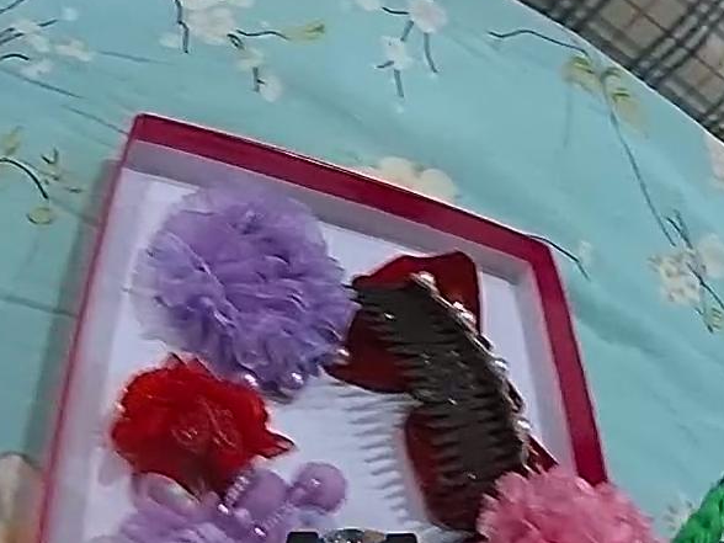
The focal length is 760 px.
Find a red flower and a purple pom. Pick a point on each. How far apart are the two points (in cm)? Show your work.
Red flower: pixel (196, 427), depth ≈ 22.7 cm
Purple pom: pixel (244, 278), depth ≈ 27.4 cm
Gap in the image plane ≈ 5.1 cm
Depth gap = 27.4 − 22.7 = 4.7 cm
Straight-line distance = √(gap in the image plane² + depth gap²) = √(5.1² + 4.7²) = 6.9 cm
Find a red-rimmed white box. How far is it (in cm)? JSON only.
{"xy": [373, 222], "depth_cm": 35.1}
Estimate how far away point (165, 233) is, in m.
0.28
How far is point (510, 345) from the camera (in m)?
0.36
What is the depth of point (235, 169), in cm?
32.2
